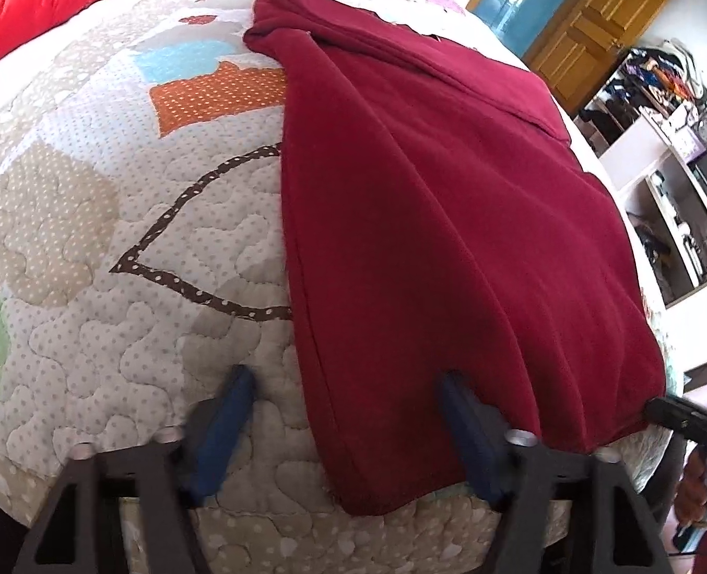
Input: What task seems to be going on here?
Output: Folding a piece of cloth
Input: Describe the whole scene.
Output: A dark red piece of fabric, possibly a garment, lies spread across a quilted, patchwork-style cover on a bed. Blurry gripper fingers show along the bottom edge, and another dark tool held by a hand is at the lower right. In the background are a brown wooden door and cluttered shelves.
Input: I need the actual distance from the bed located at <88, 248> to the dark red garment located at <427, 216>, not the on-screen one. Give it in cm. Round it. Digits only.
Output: 15
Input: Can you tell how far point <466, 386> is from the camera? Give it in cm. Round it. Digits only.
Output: 11
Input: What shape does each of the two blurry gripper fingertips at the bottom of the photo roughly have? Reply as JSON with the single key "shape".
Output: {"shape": "elongated"}
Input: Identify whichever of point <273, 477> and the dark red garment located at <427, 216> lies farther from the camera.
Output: dark red garment located at <427, 216>
